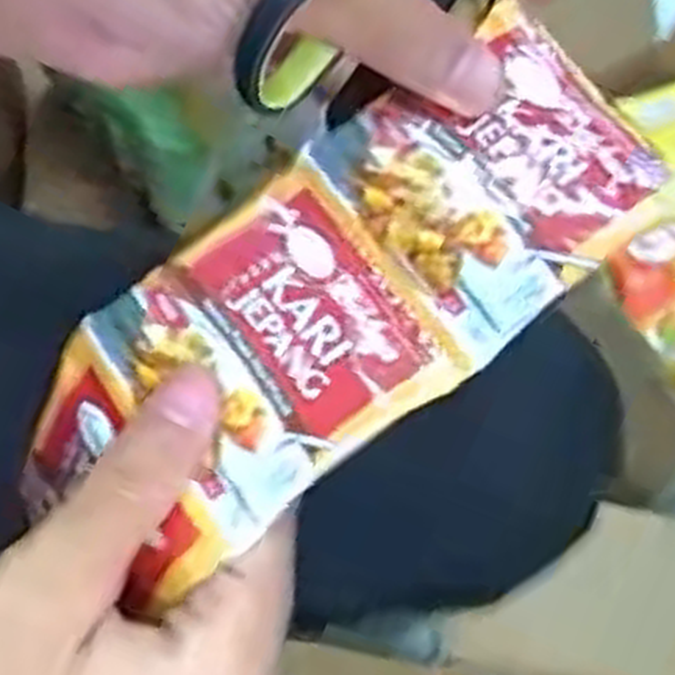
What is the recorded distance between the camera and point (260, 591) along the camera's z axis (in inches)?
10.67

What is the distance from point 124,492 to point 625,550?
690 millimetres

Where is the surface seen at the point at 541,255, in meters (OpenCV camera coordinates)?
(0.048, -0.019, 0.271)

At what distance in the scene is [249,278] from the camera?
0.28 meters

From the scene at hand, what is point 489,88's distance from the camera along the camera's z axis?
0.28m

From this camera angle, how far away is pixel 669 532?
0.87 metres

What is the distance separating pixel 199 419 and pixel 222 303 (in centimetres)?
3.1

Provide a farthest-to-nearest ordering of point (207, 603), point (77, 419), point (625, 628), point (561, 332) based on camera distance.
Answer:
point (625, 628) → point (561, 332) → point (77, 419) → point (207, 603)

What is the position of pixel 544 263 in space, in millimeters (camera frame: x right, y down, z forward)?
(49, -18, 270)

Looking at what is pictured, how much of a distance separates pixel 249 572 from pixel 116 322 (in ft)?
0.23

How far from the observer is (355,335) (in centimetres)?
27.8

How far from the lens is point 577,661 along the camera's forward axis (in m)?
0.91

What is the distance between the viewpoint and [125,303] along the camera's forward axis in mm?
290

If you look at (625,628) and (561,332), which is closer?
(561,332)

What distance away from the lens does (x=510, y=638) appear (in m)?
0.92

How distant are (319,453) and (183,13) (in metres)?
0.11

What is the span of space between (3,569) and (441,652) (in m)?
0.71

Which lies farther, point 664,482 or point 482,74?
point 664,482

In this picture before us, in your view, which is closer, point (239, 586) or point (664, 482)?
point (239, 586)

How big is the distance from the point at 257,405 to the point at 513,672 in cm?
72.8

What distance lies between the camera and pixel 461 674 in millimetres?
978

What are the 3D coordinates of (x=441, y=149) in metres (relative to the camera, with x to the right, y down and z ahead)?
(0.026, -0.047, 0.283)

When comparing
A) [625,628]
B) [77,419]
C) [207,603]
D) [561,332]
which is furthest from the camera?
[625,628]
